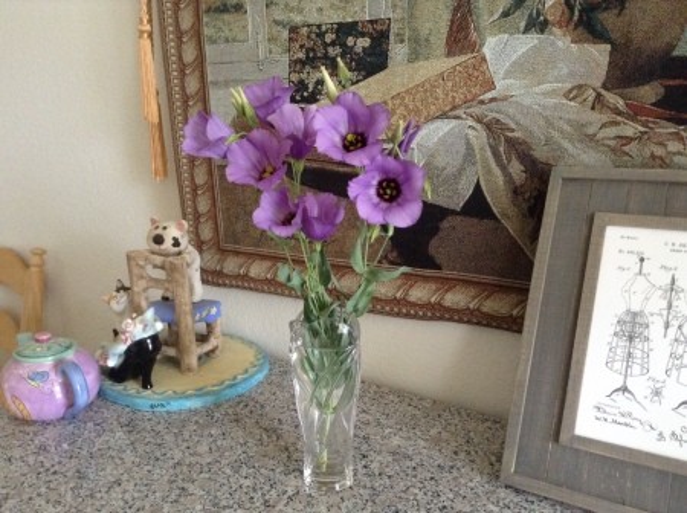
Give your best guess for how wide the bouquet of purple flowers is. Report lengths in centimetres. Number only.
23.0
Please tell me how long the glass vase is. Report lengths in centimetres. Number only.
17.9
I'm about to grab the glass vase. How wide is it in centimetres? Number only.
6.6
